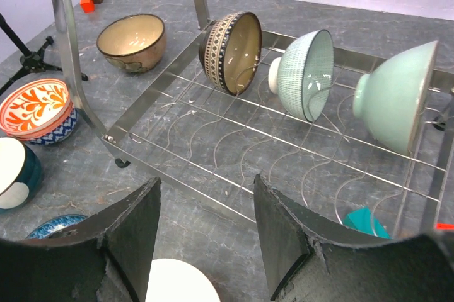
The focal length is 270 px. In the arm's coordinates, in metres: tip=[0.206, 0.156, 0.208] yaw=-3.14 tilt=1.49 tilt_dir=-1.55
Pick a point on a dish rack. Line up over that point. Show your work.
Dish rack: at (206, 138)
Going straight down, the gripper lands at: (234, 263)
Gap right in the image ≈ -0.035 m
Gap up in the image ≈ 0.184 m
Image right, in the arm's axes = (cos(yaw), sin(yaw)) = (cos(-3.14), sin(-3.14)) = (-1.000, -0.002)
Image up, in the arm's axes = (-sin(yaw), cos(yaw)) = (0.002, -1.000)
Move = gap right × image right + gap up × image up = -0.035 × (-1.000, -0.002) + 0.184 × (0.002, -1.000) = (0.035, -0.184) m
Goal = tip + move = (0.206, 0.156) + (0.035, -0.184) = (0.241, -0.028) m
Distance to move = √(0.035² + (-0.184)²) = 0.187 m
Lined up before moving (within 0.02 m)? 0.187 ≥ 0.02, so no
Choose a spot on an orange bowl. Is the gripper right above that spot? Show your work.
Orange bowl: at (35, 105)
Going straight down, the gripper lands at: (234, 263)
Gap right in the image ≈ -0.326 m
Gap up in the image ≈ 0.256 m
Image right, in the arm's axes = (cos(yaw), sin(yaw)) = (cos(-3.14), sin(-3.14)) = (-1.000, -0.002)
Image up, in the arm's axes = (-sin(yaw), cos(yaw)) = (0.002, -1.000)
Move = gap right × image right + gap up × image up = -0.326 × (-1.000, -0.002) + 0.256 × (0.002, -1.000) = (0.327, -0.255) m
Goal = tip + move = (0.206, 0.156) + (0.327, -0.255) = (0.533, -0.099) m
Distance to move = √(0.327² + (-0.255)²) = 0.415 m
Lined up (within 0.02 m)? 0.415 ≥ 0.02, so no
